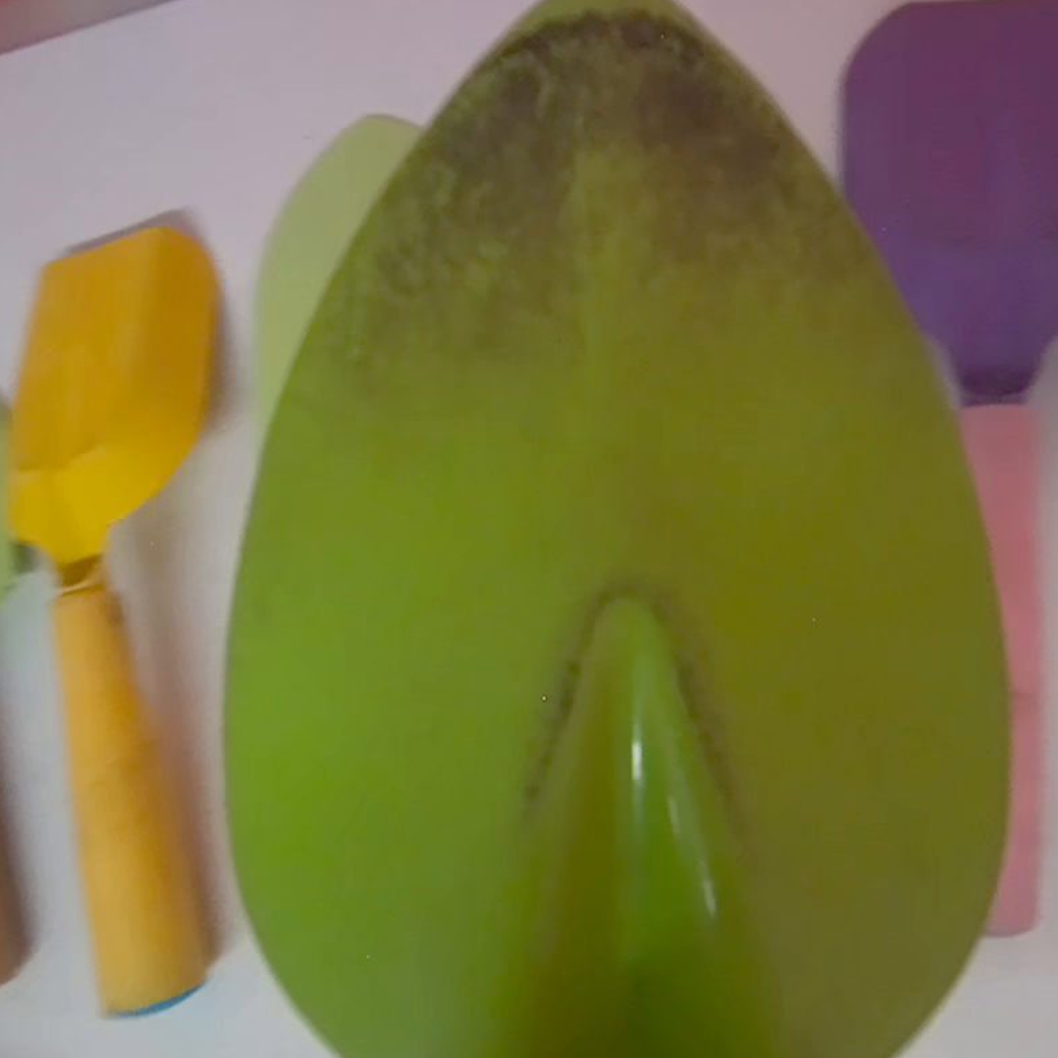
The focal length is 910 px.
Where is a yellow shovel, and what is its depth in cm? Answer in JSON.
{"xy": [114, 370], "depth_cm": 24.6}
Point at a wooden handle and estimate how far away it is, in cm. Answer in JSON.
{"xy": [150, 941], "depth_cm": 23.0}
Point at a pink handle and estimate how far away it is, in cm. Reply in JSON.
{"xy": [1001, 432], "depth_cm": 18.7}
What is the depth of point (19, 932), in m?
0.27
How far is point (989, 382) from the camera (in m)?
0.19
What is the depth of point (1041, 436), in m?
0.21
